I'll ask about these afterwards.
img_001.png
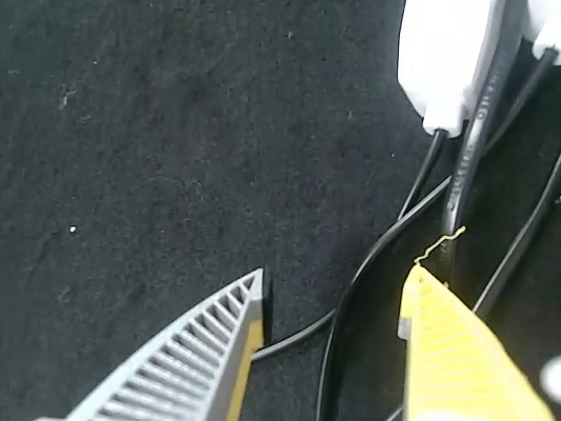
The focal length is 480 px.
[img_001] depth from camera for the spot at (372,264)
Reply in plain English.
138 mm or so.
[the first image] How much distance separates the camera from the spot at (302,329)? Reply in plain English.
About 145 mm.
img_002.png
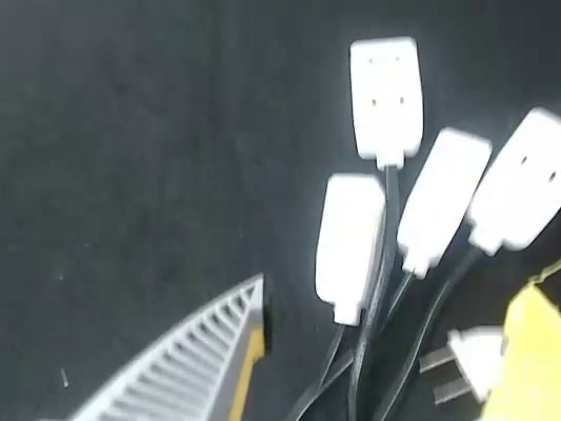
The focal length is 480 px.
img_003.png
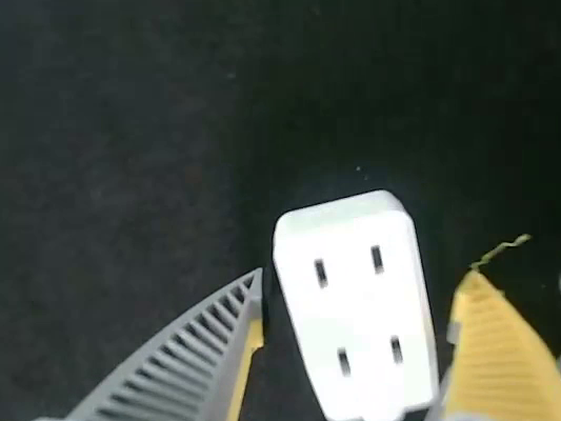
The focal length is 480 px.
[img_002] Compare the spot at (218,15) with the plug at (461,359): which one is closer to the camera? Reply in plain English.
Going with the plug at (461,359).
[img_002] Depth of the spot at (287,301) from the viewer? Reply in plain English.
Depth: 209 mm.
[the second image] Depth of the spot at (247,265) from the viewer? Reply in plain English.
Roughly 216 mm from the viewpoint.
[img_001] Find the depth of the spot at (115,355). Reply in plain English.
I'd say 165 mm.
